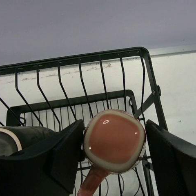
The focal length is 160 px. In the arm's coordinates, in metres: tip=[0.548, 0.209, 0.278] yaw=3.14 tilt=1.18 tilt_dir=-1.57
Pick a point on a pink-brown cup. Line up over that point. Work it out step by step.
Pink-brown cup: at (114, 139)
Going straight down, the gripper lands at: (113, 119)
Offset right in the image: about 0.001 m
Offset up in the image: about -0.019 m
Image right, in the arm's axes = (cos(yaw), sin(yaw)) = (cos(3.14), sin(3.14)) = (-1.000, 0.002)
Image up, in the arm's axes = (-sin(yaw), cos(yaw)) = (-0.002, -1.000)
Move = offset right * image right + offset up * image up = 0.001 * (-1.000, 0.002) + (-0.019) * (-0.002, -1.000) = (-0.001, 0.019) m
New position = tip + move = (0.548, 0.209) + (-0.001, 0.019) = (0.547, 0.228) m
Length of the move = sqrt((-0.001)^2 + 0.019^2) = 0.019 m
Lined up before moving (within 0.02 m)? 0.019 < 0.02, so yes
